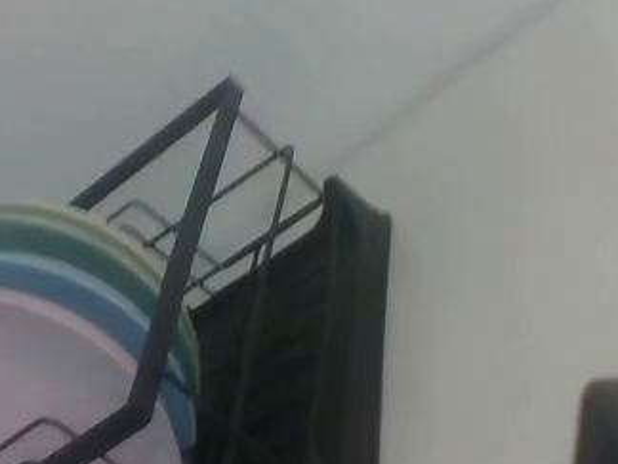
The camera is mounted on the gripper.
**Question:** Given 98 cm, is the spot at [235, 6] nearer the camera than that? (yes/no)
**Answer:** yes

**Question:** How far is the spot at [420, 159] from me, looking through this camera (cm)?
**Answer:** The spot at [420, 159] appears at a camera distance of 74.1 cm.

**Question:** Tell me the distance from the viewpoint to the spot at [12, 23]. [cm]
**Answer:** Seen from the camera, the spot at [12, 23] lies at a depth of 70.8 cm.

**Question:** Pick the nearer of the spot at [229, 295] and the spot at [149, 262].
**Answer:** Of the spot at [229, 295] and the spot at [149, 262], nearest the camera position is the spot at [149, 262].

**Question:** Estimate how far from the lens the spot at [319, 199] is. [cm]
**Answer:** By my estimate, the spot at [319, 199] is 67.6 cm from the camera.

**Question:** I'm wondering how far the spot at [12, 23] is from the spot at [229, 295]. [cm]
**Answer:** The distance from the spot at [229, 295] to the spot at [12, 23] is 21.9 cm.

**Question:** Any idea how far the spot at [433, 18] is from the spot at [420, 159] (cm)?
**Answer:** Between the spot at [433, 18] and the spot at [420, 159], the distance is 9.2 cm.

